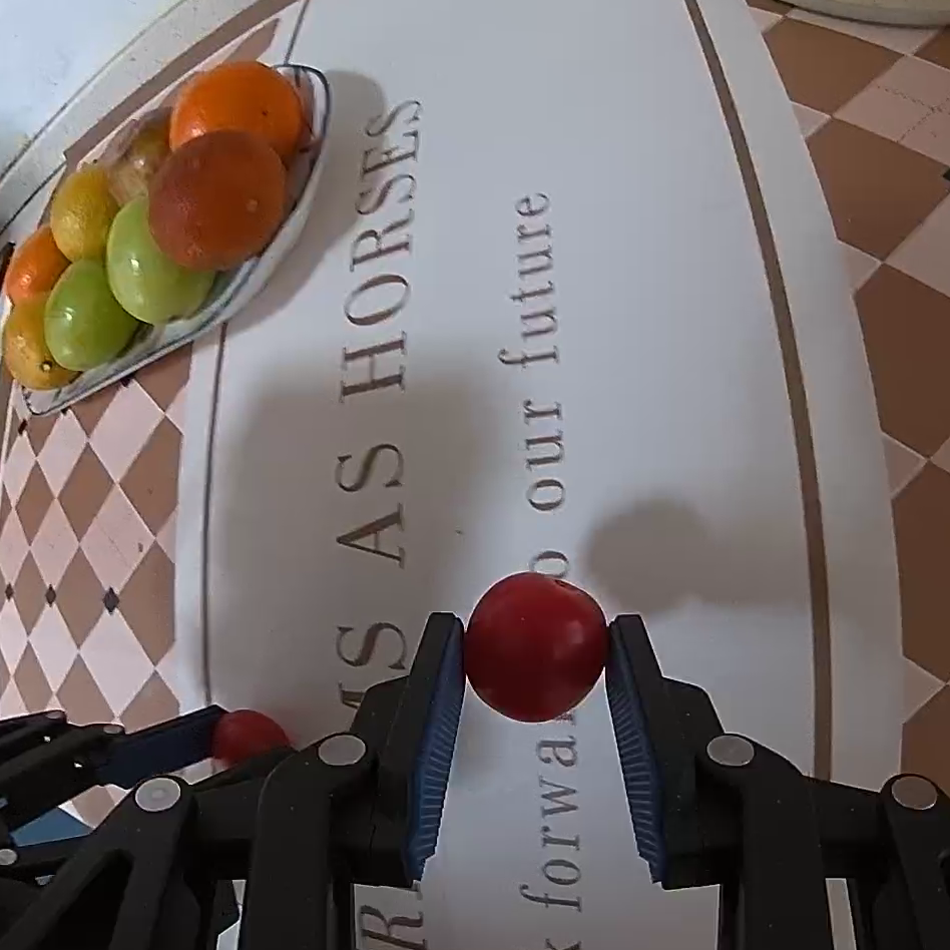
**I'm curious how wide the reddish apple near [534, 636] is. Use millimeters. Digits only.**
27

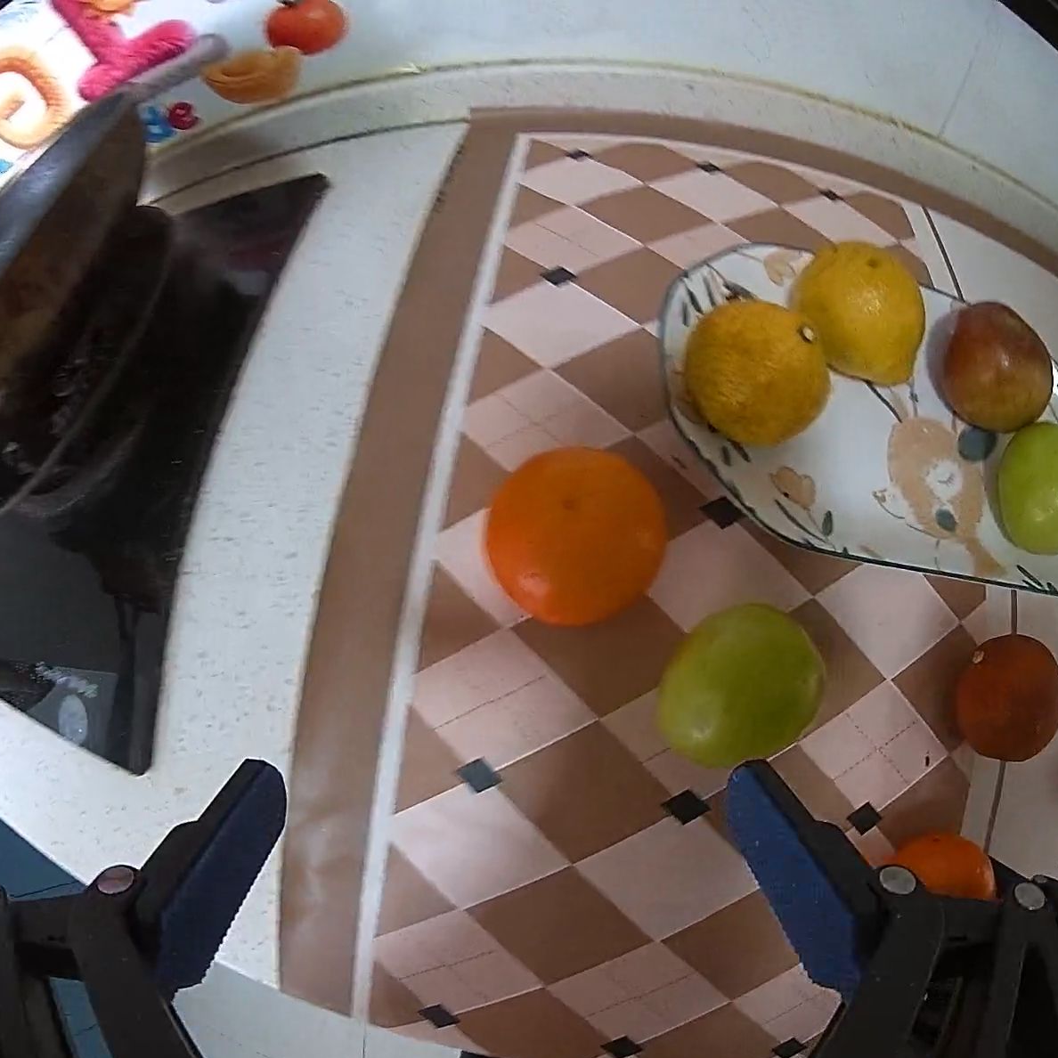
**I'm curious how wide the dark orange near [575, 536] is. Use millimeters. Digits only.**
60

